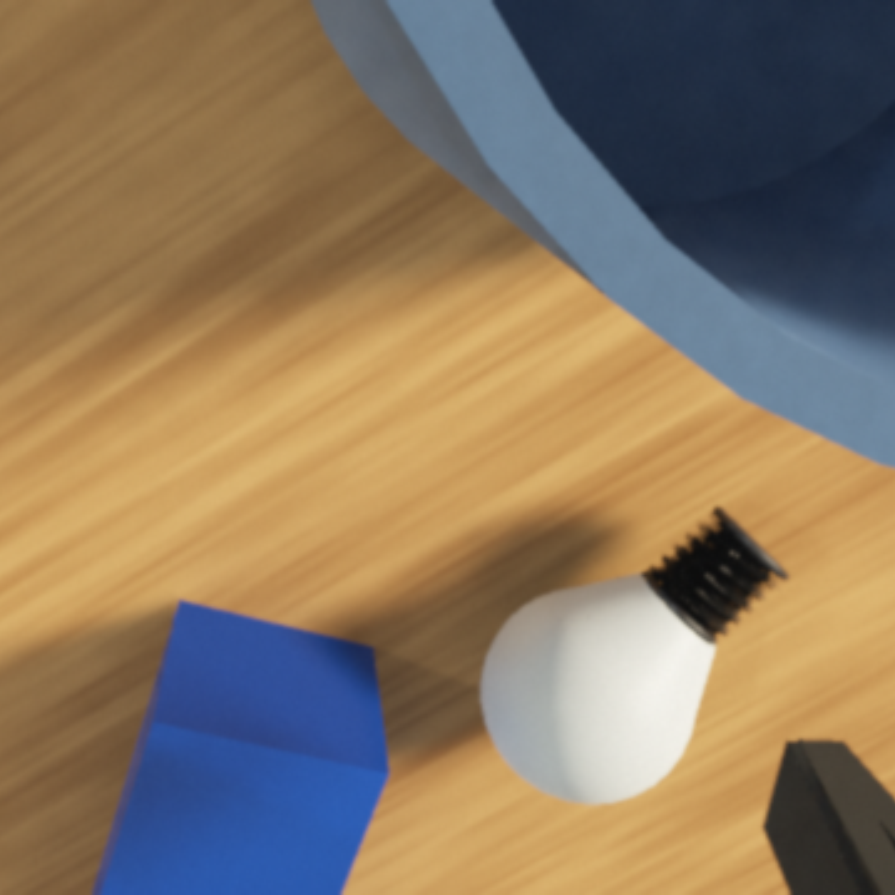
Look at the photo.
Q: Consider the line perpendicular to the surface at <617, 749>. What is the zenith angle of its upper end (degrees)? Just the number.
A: 5
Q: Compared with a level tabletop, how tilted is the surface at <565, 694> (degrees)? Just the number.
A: 41
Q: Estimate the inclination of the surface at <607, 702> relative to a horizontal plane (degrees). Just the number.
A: 30
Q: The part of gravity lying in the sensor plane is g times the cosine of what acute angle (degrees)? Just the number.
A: 68
